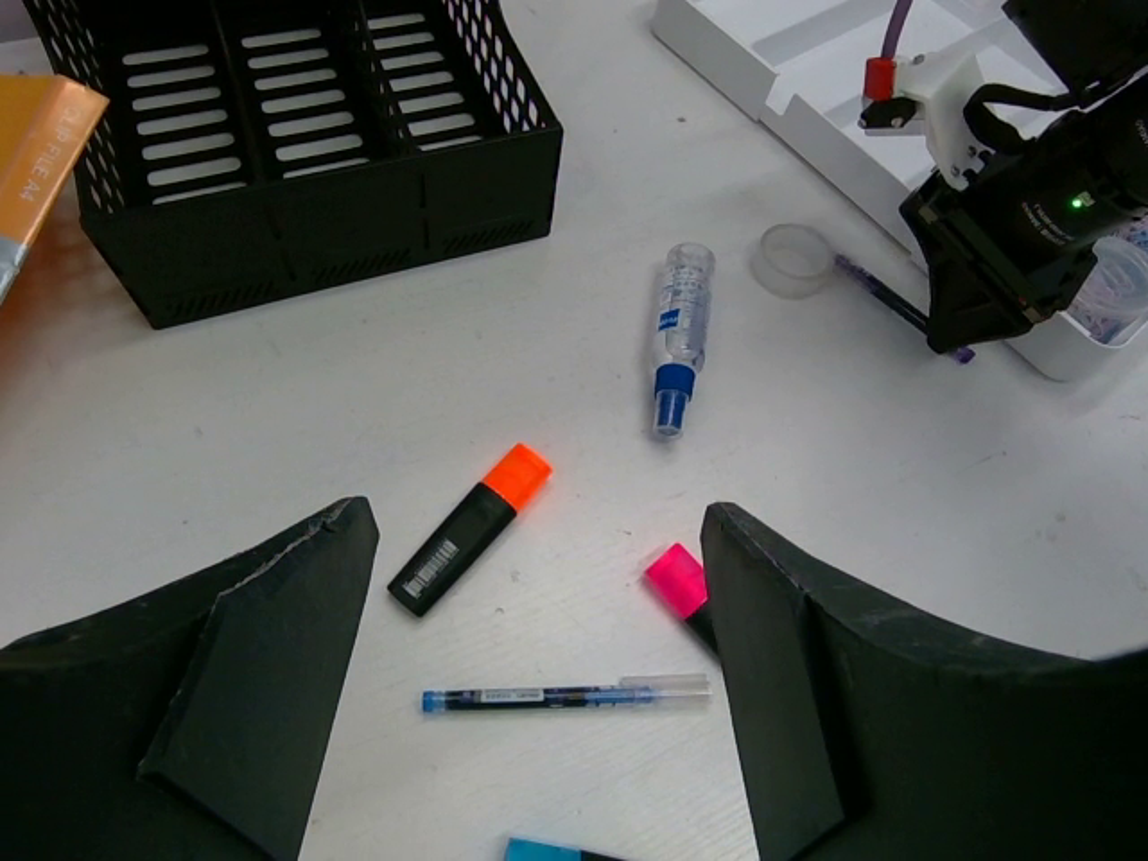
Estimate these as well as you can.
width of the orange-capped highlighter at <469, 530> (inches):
1
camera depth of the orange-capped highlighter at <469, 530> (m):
0.36
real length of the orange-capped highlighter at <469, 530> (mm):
106
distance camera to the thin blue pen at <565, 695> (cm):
34
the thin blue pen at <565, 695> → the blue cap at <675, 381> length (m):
0.18
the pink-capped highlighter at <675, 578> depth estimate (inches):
14
